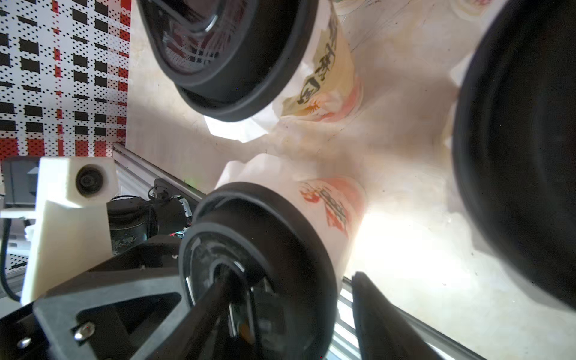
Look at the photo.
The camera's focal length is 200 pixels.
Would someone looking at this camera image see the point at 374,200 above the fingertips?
yes
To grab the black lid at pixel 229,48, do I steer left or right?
left
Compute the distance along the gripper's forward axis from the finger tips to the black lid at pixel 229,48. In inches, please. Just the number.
0.6
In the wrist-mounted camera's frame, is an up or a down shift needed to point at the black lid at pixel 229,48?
up
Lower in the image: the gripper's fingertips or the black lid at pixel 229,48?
the gripper's fingertips
